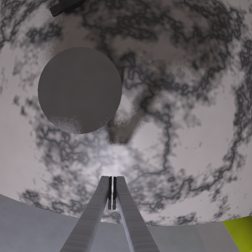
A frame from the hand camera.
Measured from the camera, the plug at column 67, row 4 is eleven centimetres away.
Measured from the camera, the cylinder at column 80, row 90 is eight centimetres away.
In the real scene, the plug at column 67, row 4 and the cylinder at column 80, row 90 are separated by eleven centimetres, point to point.
